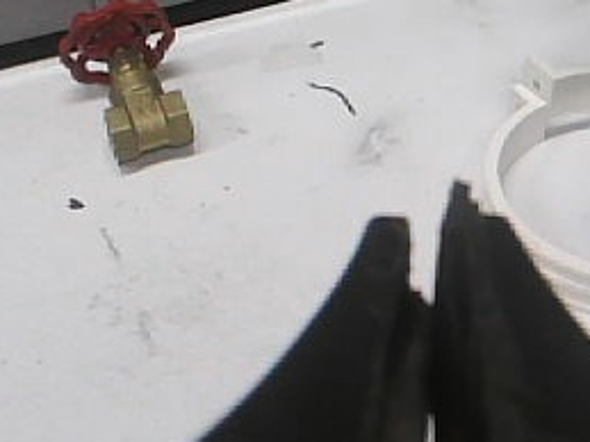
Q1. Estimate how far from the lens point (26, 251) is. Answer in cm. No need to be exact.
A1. Depth: 47 cm.

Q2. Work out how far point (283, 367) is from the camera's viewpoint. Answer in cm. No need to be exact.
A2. 9 cm, roughly.

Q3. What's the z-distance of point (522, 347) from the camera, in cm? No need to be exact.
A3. Looks like 9 cm.

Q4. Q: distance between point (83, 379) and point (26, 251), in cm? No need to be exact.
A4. About 7 cm.

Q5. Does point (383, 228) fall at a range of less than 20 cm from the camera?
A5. Yes

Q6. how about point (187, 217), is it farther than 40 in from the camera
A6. No

